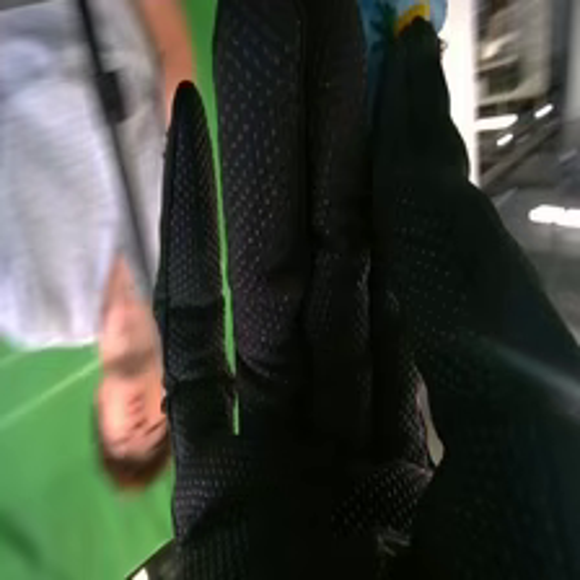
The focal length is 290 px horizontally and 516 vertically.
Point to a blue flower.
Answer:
(387, 19)

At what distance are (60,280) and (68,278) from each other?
0.013m

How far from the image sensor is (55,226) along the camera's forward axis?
55.4 centimetres

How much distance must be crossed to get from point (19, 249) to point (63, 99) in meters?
0.178

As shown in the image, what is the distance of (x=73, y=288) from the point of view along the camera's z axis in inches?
22.99

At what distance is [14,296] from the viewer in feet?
1.807

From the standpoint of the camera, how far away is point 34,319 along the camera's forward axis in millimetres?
570

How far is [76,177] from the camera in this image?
555 millimetres

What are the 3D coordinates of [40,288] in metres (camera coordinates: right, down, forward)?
(-0.490, 0.001, 0.562)

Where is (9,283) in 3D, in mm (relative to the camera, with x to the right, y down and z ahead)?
(-531, -5, 544)

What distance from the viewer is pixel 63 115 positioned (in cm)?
53.1

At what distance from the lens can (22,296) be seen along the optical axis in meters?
0.554

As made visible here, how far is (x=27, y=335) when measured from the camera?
567mm
